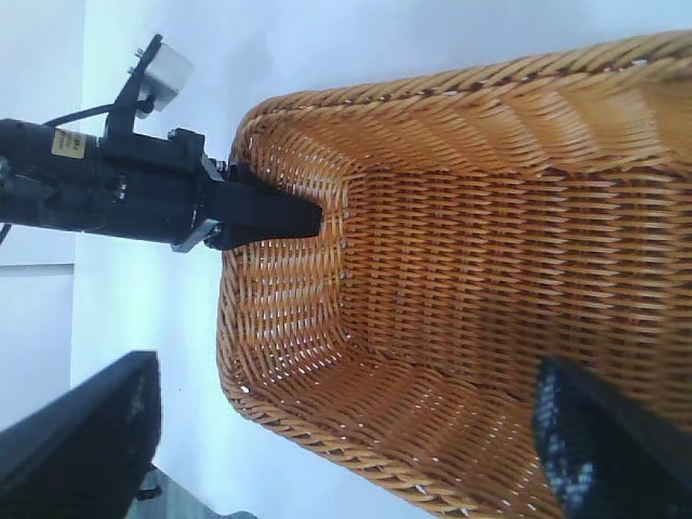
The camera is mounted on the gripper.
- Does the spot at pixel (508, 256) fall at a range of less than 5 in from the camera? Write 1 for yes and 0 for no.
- 0
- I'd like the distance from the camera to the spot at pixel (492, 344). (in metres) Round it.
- 0.30 m, roughly.
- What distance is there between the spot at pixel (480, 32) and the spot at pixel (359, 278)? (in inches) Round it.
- About 7 in apart.
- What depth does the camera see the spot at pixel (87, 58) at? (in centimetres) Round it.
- Roughly 68 cm from the viewpoint.
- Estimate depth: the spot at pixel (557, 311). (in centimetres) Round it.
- Approximately 28 cm.
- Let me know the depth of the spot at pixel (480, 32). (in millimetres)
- Roughly 323 mm from the viewpoint.
